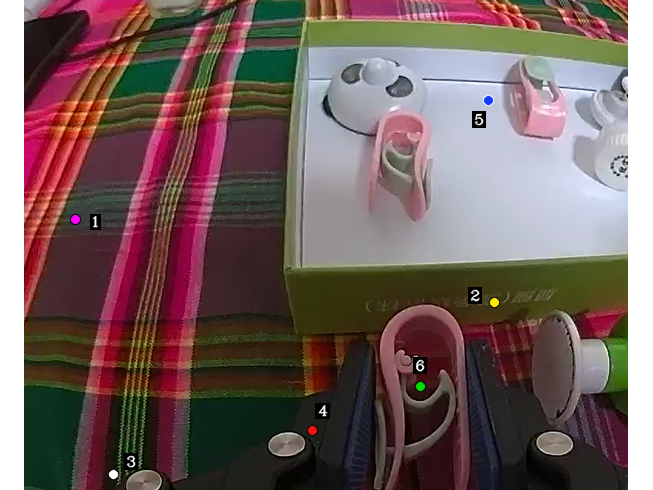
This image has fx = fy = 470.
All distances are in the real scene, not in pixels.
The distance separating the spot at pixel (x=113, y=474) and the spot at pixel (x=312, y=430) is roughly 8.2 cm.
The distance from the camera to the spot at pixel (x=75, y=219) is 18.5 cm.
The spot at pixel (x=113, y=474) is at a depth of 12.3 cm.
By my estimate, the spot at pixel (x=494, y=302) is 13.6 cm from the camera.
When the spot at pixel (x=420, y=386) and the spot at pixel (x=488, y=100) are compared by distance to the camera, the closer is the spot at pixel (x=420, y=386).
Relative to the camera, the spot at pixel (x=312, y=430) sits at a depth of 8.6 cm.
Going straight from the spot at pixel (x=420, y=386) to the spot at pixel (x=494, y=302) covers 3.6 cm.
